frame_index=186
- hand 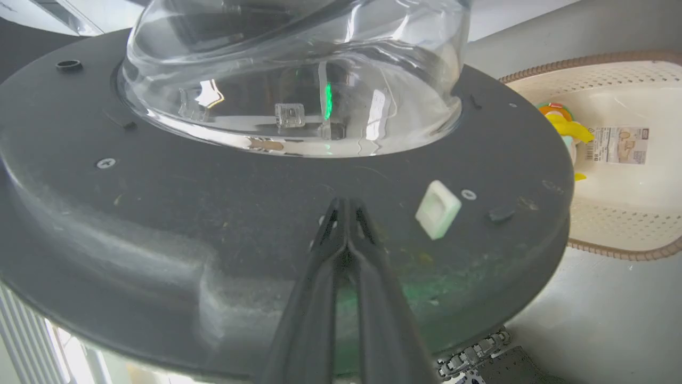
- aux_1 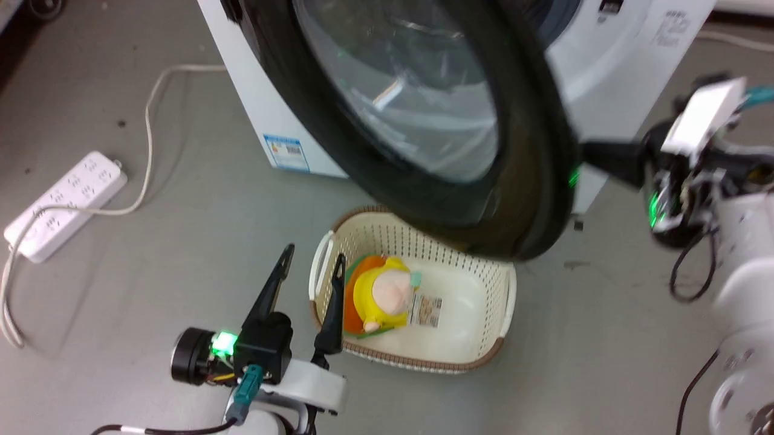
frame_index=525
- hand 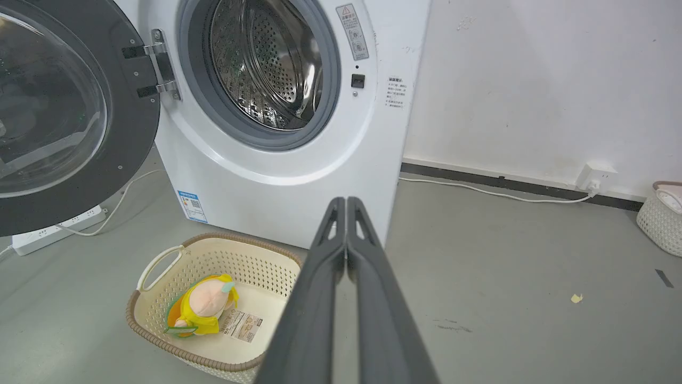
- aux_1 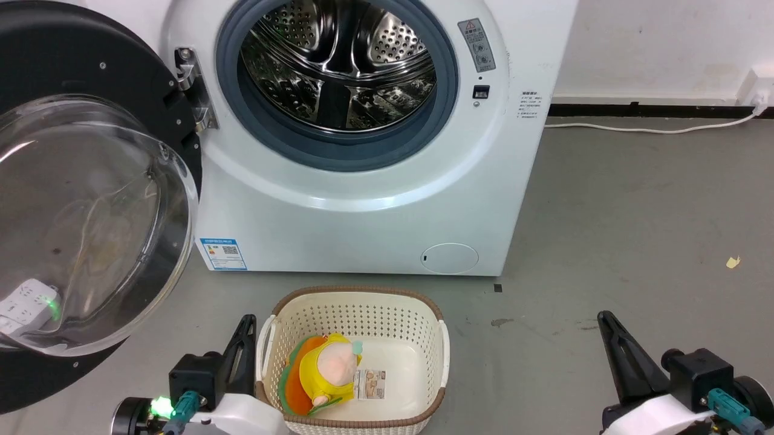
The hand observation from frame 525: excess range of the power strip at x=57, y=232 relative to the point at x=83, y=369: 26.9 centimeters
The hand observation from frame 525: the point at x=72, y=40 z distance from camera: 39.7 centimeters
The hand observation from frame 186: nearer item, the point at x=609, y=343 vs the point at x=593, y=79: the point at x=593, y=79
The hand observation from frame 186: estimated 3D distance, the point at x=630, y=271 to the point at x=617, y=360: 17.0 centimeters
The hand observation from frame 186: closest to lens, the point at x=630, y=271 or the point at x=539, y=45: the point at x=630, y=271
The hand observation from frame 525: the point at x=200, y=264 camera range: 60.0 centimeters
